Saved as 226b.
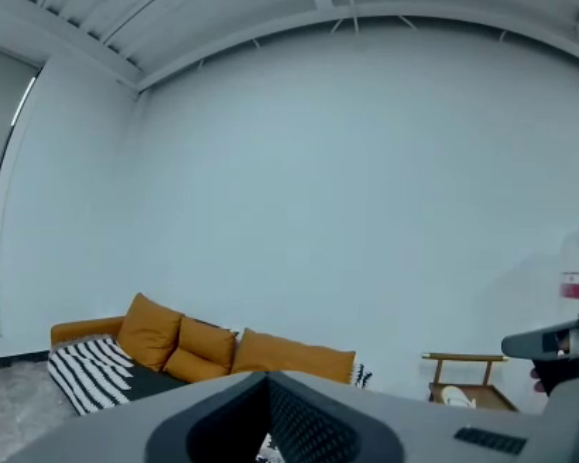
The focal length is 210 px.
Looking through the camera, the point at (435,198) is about 90.7cm away.
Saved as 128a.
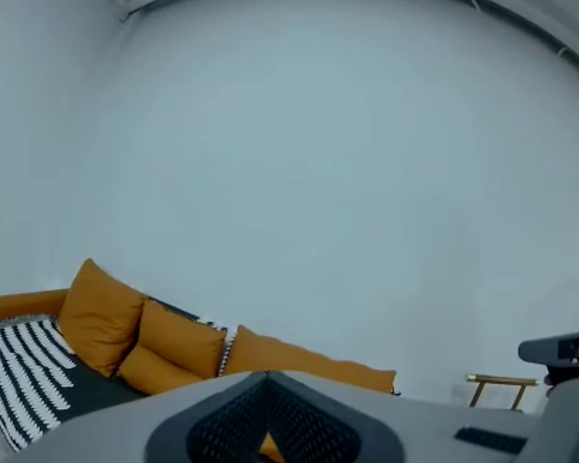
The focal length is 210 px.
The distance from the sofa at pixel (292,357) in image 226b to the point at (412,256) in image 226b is 67.2cm.
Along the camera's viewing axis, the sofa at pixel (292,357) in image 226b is 77.3cm out.
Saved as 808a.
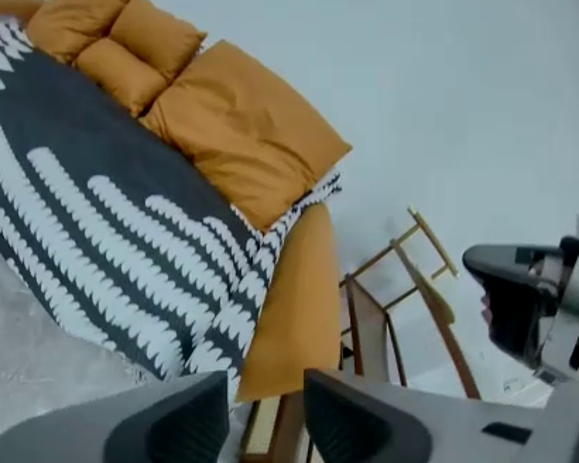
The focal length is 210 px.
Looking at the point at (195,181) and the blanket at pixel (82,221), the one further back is the point at (195,181).
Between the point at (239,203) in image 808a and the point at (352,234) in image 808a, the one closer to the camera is the point at (239,203) in image 808a.
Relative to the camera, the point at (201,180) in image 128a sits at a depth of 81.3cm.
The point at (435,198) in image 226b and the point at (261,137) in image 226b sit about 97.6cm from each other.
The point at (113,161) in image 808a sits 34.9cm from the camera.
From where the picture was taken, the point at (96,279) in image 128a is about 70.8cm away.
